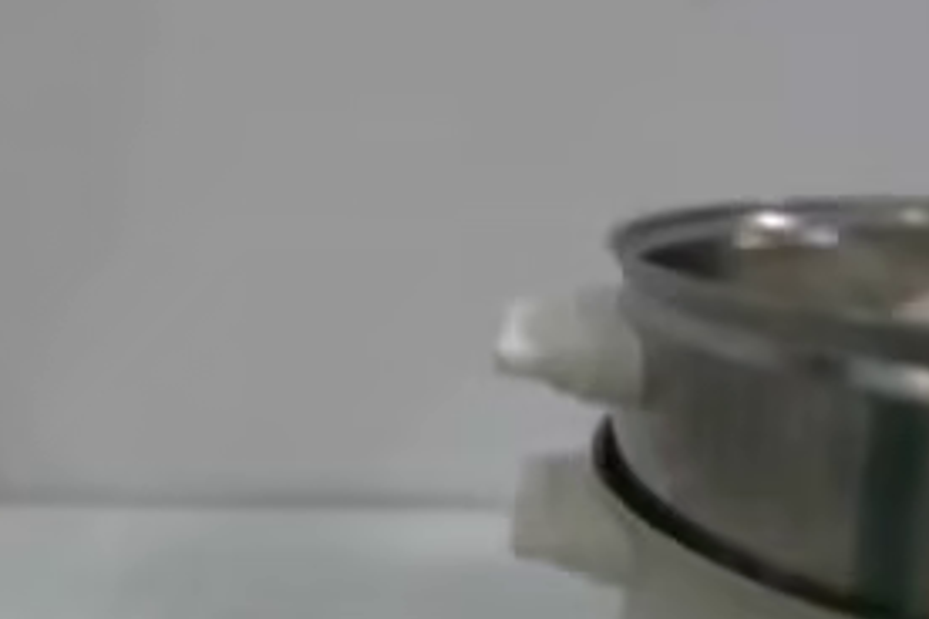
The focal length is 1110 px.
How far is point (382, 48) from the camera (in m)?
0.654
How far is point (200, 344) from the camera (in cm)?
71.6
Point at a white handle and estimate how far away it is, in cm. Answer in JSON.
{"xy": [570, 344], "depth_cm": 33.8}
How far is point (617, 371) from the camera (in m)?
0.332
